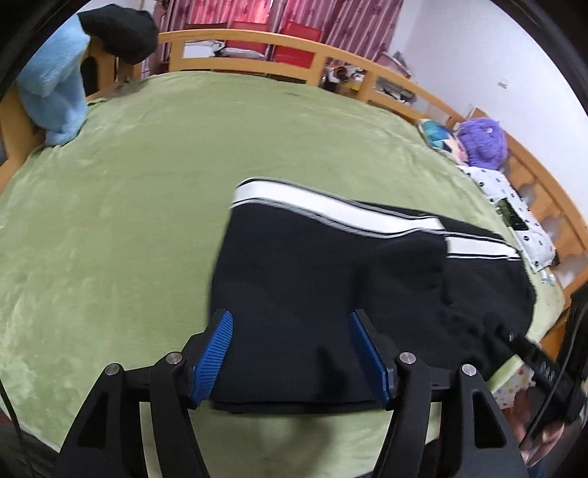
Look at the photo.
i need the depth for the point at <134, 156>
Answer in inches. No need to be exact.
Somewhere near 12 in.

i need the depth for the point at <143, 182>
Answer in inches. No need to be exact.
Somewhere near 11 in.

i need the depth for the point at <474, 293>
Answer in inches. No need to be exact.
Somewhere near 10 in.

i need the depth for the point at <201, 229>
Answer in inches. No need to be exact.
Somewhere near 9 in.

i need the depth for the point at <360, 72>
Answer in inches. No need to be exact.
Somewhere near 55 in.

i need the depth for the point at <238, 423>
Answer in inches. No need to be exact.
Somewhere near 5 in.

